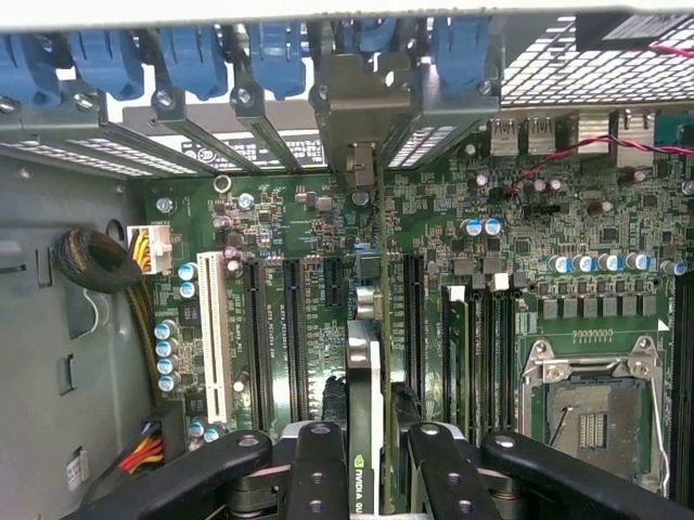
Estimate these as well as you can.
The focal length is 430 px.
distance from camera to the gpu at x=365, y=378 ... 13.4 cm
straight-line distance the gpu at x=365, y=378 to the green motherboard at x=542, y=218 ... 14.2 cm
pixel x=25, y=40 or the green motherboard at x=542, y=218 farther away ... The green motherboard at x=542, y=218
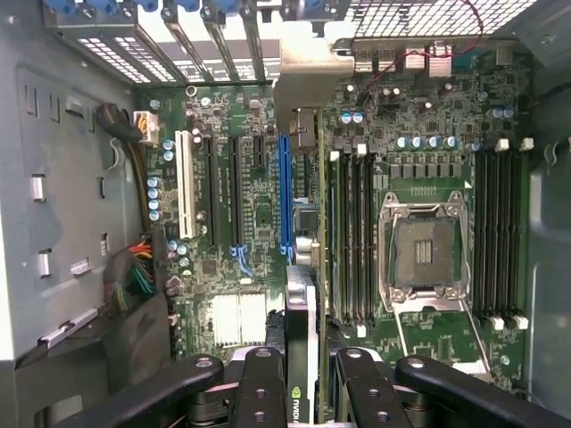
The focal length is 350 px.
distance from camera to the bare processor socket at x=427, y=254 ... 29.9 cm
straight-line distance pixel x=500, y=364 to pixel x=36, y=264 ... 35.9 cm
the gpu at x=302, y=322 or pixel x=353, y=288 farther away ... Pixel x=353, y=288
